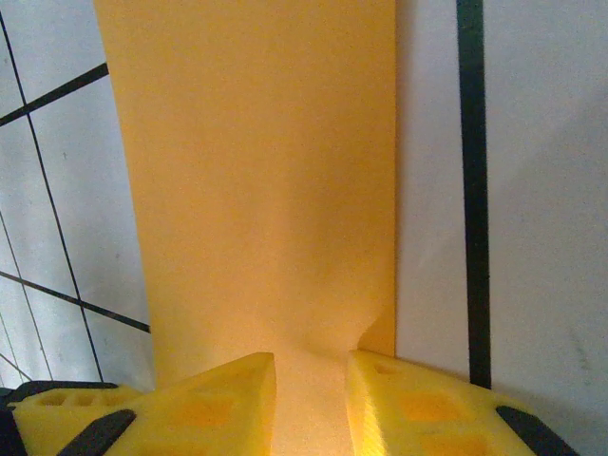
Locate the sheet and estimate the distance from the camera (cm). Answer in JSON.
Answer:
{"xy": [257, 181], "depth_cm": 9.6}

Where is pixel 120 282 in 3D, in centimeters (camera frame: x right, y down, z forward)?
(-8.0, 2.2, 16.3)

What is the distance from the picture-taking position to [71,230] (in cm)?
18.1

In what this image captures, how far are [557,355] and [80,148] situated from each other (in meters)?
0.172

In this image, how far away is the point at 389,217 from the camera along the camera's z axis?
0.076 metres

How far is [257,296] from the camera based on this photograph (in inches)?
4.23

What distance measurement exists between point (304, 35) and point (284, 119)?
0.018 metres

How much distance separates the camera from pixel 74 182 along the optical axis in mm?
165

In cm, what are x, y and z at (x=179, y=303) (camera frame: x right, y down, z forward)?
(-4.5, 2.6, 13.5)

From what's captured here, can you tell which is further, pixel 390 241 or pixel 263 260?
pixel 263 260

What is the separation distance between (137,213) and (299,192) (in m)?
0.077

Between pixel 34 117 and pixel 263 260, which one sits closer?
pixel 263 260

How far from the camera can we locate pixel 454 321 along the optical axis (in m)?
0.073

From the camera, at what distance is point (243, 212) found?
10.2cm

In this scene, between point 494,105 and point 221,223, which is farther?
point 221,223

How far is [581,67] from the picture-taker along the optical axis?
52mm

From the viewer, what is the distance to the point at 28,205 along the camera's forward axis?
211 mm

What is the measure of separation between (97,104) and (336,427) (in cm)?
13.5
